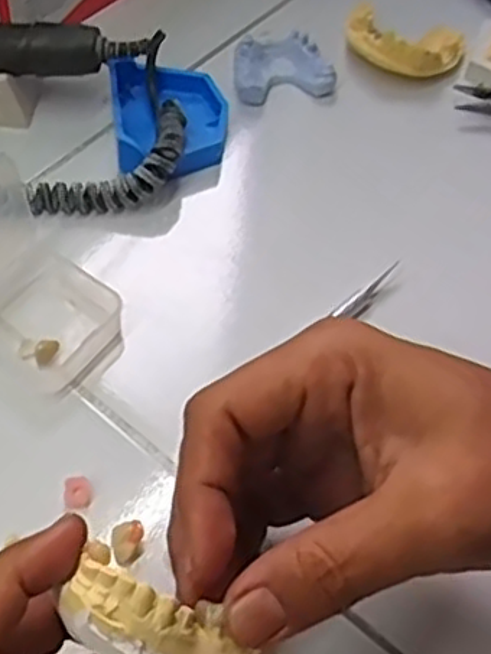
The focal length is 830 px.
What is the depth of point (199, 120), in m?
0.449
